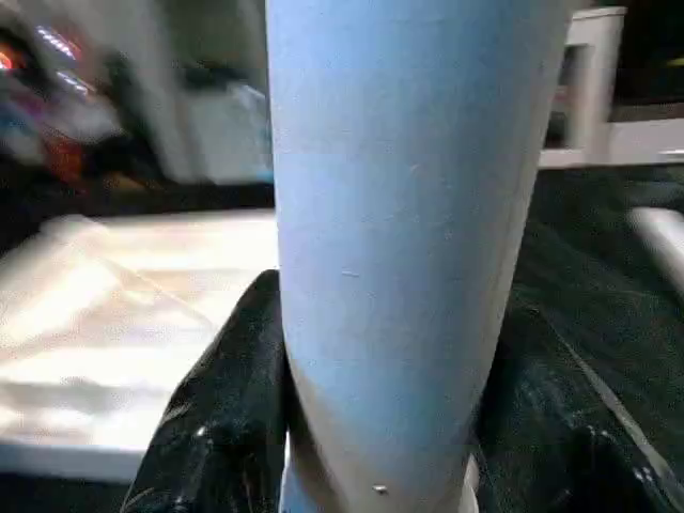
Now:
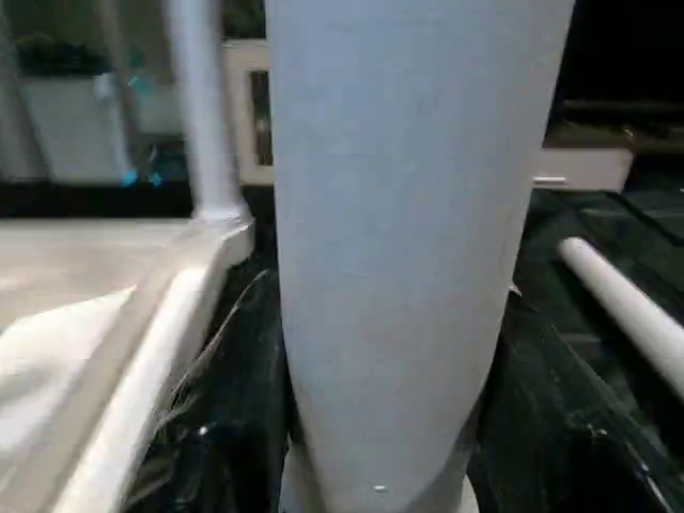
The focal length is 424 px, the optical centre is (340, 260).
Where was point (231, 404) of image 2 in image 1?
on the gripper
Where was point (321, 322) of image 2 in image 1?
moved
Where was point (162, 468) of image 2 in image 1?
on the gripper
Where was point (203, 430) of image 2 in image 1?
on the gripper
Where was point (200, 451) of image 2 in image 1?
on the gripper
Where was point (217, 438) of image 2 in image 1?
on the gripper
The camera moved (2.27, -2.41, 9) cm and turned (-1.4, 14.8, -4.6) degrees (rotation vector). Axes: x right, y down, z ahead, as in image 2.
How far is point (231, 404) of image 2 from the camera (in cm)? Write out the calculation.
Match in image 1: it moves with the camera, so can't triangulate
Depth by eye ≈ 5.3 cm
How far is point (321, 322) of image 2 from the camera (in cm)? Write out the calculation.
Match in image 1: it moved, so can't triangulate
Depth by eye ≈ 6.0 cm
